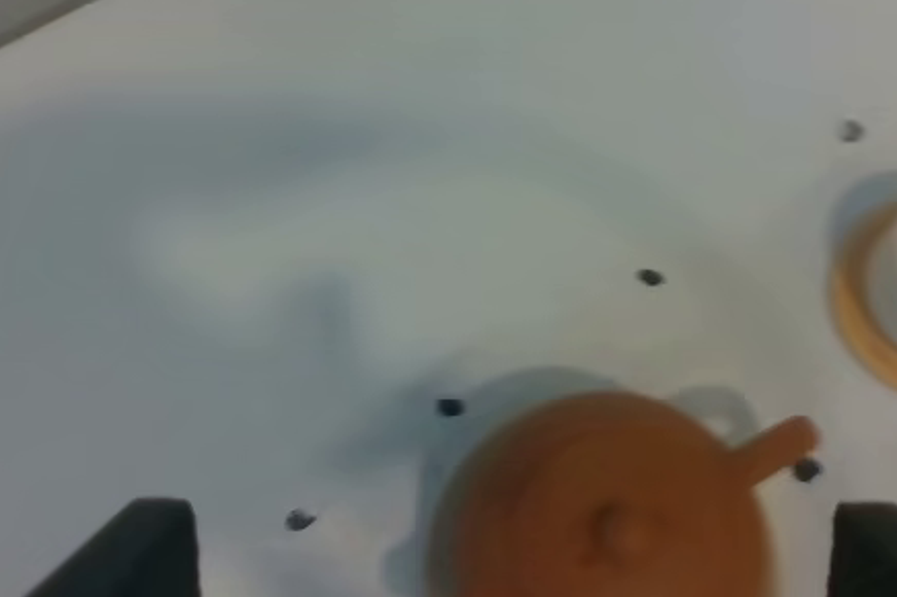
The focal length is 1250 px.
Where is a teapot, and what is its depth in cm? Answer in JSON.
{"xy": [605, 554], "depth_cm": 31.8}
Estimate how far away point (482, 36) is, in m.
0.452
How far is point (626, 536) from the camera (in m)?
0.318
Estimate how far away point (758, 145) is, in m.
0.436
